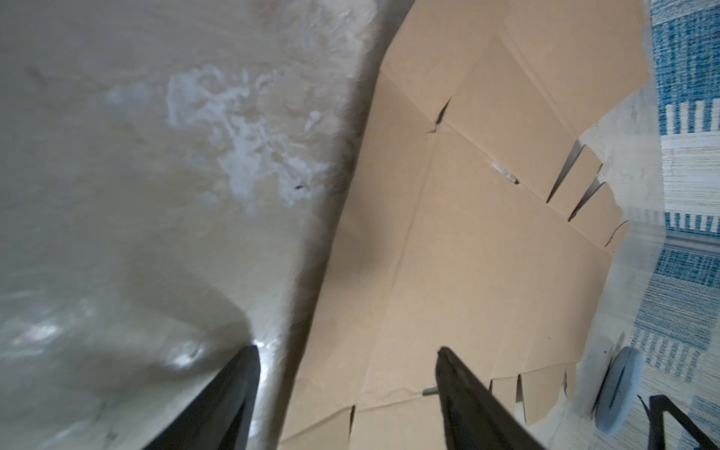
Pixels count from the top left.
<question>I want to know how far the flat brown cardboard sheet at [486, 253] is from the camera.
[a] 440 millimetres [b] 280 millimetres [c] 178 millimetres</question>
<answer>c</answer>
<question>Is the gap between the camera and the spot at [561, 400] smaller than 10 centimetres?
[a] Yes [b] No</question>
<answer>b</answer>
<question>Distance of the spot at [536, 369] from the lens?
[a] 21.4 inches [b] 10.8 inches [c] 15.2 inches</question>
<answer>b</answer>
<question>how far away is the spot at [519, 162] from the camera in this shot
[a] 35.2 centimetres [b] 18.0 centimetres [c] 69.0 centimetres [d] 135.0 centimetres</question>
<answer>b</answer>
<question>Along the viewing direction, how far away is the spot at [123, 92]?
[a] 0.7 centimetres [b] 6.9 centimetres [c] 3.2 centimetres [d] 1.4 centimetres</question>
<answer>b</answer>
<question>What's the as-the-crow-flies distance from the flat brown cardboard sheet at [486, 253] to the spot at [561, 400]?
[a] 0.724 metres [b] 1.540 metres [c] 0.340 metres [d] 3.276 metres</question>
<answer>c</answer>
